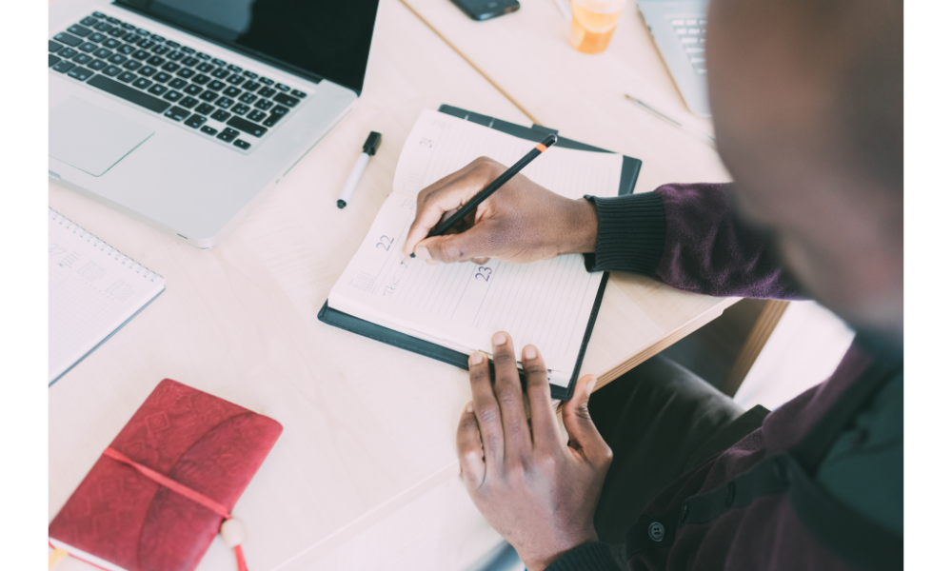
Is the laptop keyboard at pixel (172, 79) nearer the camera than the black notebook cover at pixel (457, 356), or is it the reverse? The black notebook cover
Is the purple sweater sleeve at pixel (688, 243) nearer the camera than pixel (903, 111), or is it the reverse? Pixel (903, 111)
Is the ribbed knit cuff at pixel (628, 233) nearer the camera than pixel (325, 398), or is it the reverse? Pixel (325, 398)
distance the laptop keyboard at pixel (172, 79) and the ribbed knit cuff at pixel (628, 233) 40.4 cm
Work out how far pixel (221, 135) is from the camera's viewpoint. 50.4 cm
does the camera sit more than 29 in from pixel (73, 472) Nope
